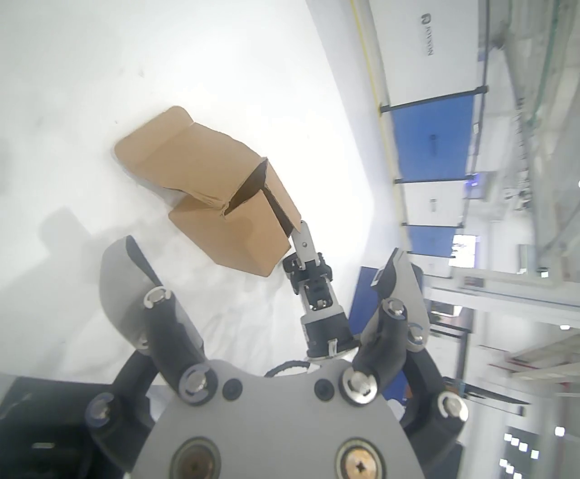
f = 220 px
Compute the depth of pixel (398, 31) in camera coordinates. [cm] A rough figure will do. It's roughly 209 cm from the lens.
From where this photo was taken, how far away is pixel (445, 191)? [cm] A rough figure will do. About 348 cm from the camera.
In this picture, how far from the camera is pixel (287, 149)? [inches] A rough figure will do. I'd say 14 in.
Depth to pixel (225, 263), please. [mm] That's 231 mm.
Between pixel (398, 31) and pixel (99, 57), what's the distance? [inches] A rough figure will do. Best guess: 122 in.
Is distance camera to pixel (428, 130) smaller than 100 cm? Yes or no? No
